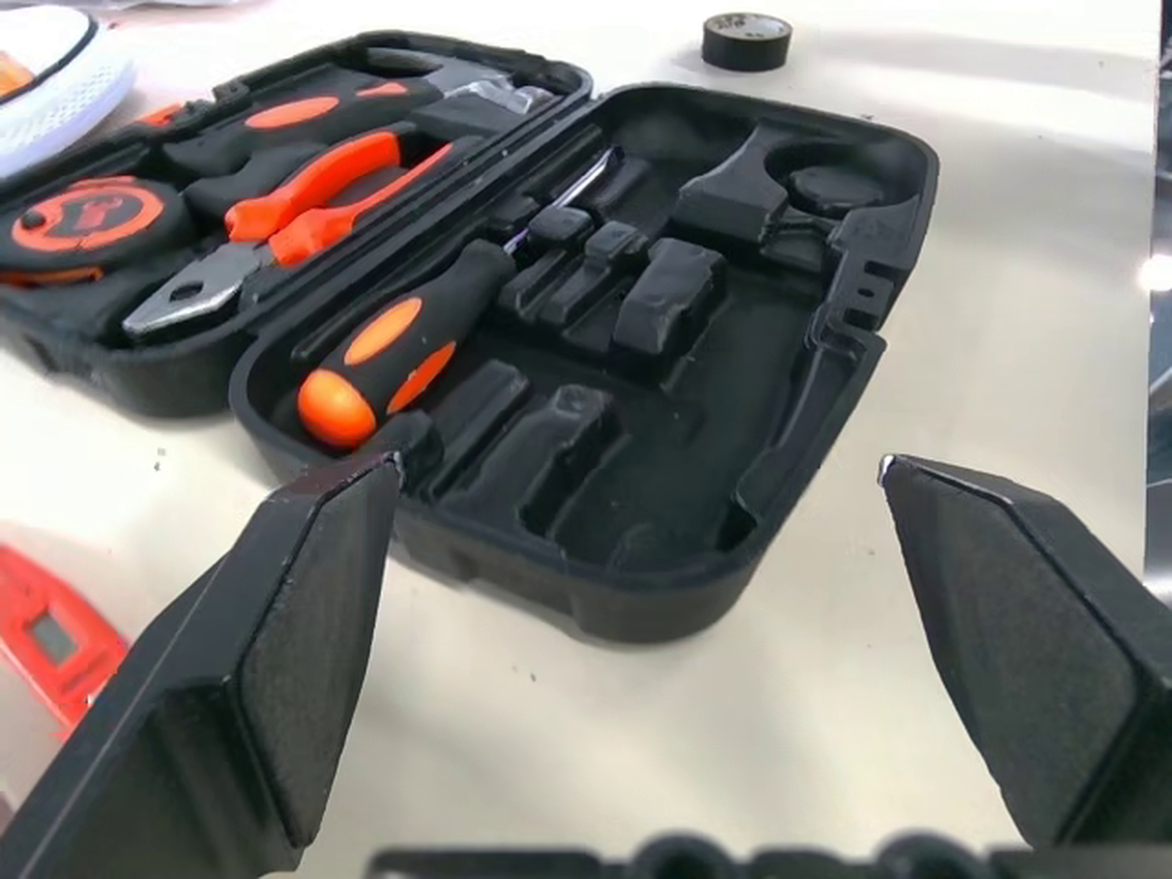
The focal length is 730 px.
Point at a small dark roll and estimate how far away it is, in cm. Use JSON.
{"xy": [748, 35], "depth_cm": 39.8}
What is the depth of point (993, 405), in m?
0.214
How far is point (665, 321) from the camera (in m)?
0.207
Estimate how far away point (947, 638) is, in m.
0.087
